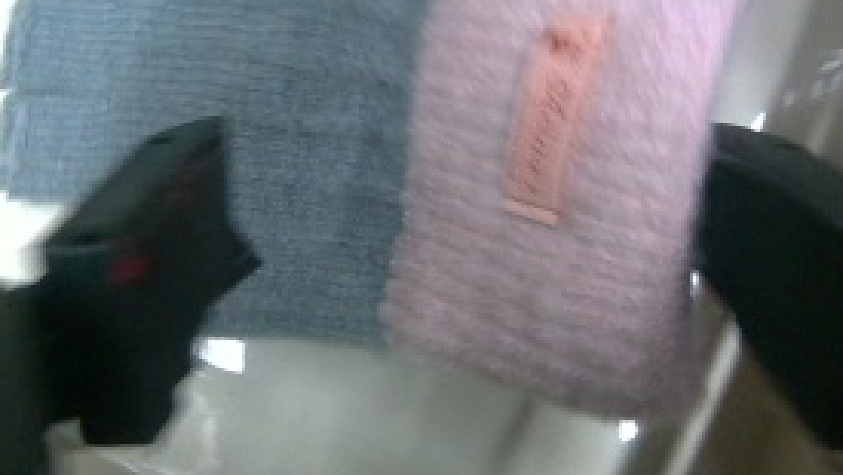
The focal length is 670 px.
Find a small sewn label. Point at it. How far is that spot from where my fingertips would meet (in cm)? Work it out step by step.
Where the fingertips would meet: pixel (458, 185), depth ~ 11.4 cm
Small sewn label: pixel (565, 56), depth ~ 9.2 cm
Ahead = object depth - fingertip depth = 9.2 - 11.4 = -2.2 cm
Right of the fingertips ~ 1.3 cm
Down from the fingertips ~ -1.9 cm
Straight-line distance = sqrt(ahead**2 + right**2 + down**2) = sqrt((-2.2)**2 + 1.3**2 + (-1.9)**2) = 3.2 cm
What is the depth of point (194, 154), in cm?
8.7
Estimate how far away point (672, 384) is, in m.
0.092
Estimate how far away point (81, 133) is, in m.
0.142
